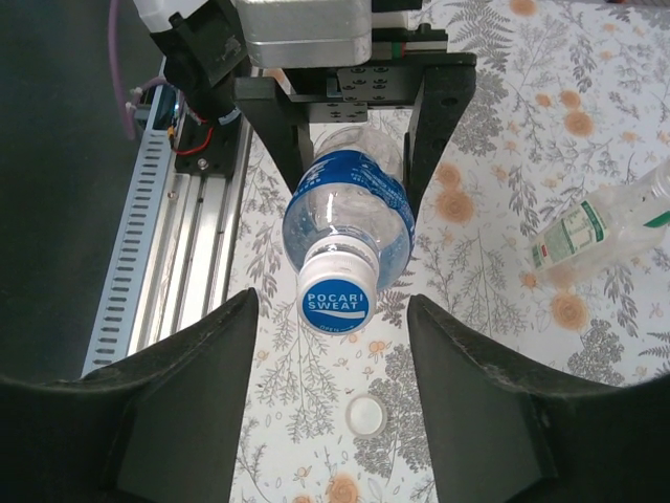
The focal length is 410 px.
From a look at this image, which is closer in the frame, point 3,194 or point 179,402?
point 179,402

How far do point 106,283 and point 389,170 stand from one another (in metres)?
0.37

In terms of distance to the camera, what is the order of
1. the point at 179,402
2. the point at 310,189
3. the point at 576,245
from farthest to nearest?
the point at 576,245 → the point at 310,189 → the point at 179,402

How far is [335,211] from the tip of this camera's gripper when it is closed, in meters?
0.04

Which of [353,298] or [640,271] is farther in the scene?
[640,271]

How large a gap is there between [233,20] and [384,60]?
300 millimetres

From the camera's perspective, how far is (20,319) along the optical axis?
42.9cm

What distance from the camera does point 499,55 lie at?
584 mm

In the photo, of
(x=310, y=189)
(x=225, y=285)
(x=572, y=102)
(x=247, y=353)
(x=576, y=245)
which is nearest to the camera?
(x=247, y=353)

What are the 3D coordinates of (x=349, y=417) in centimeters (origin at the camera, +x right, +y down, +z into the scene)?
(1.2, 16.7, 40.9)

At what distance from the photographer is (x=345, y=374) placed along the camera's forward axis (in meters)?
0.42

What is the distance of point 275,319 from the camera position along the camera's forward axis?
440mm

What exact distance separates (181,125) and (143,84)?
10.0cm

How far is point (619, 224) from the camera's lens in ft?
1.13

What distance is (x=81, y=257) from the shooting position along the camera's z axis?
45.5 cm

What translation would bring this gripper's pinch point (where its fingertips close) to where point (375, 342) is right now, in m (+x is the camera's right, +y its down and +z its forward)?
(0.042, 0.078, 0.287)

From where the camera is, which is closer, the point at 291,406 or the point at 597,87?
the point at 291,406

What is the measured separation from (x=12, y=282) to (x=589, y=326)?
0.63 metres

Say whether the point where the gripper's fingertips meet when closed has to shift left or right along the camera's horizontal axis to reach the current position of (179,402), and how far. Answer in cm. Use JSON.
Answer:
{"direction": "left", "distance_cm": 2.8}

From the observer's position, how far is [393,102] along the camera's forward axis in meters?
0.22

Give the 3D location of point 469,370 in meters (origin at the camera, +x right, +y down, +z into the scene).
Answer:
(0.026, 0.024, 0.082)

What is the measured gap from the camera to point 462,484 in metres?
0.09

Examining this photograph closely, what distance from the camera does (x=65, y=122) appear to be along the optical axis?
51.5 centimetres

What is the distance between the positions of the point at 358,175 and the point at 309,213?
28 mm

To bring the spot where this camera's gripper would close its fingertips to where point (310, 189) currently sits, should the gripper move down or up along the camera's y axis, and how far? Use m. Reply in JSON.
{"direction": "up", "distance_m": 0.046}

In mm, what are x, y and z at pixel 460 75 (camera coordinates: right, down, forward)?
(52, -74, 174)

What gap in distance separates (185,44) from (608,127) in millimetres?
534
